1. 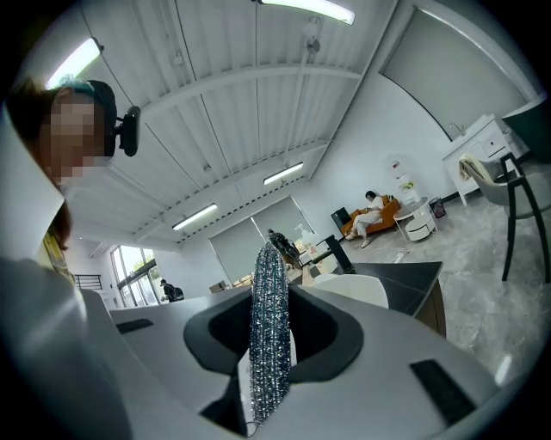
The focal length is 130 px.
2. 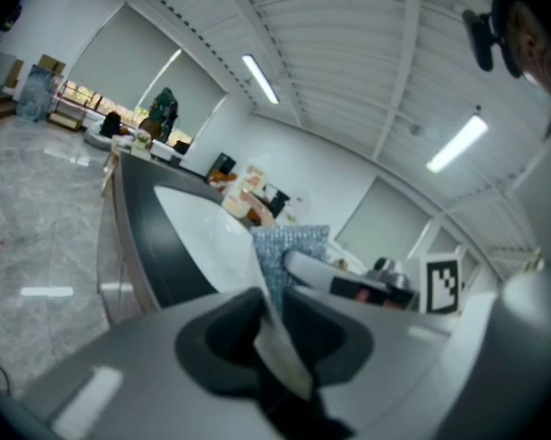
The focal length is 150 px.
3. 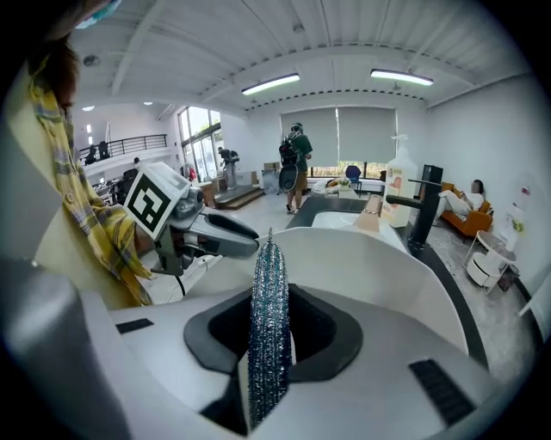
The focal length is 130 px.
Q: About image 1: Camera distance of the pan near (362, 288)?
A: 25 cm
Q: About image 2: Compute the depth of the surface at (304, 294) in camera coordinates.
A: 9 cm
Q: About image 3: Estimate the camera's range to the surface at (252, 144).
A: 390 cm
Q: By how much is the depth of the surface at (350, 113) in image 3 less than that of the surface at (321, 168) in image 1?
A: 134 cm
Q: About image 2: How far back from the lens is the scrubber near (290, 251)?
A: 16 cm
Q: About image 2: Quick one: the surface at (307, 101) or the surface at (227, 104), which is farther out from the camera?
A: the surface at (227, 104)
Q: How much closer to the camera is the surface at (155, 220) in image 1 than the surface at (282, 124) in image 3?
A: 110 cm
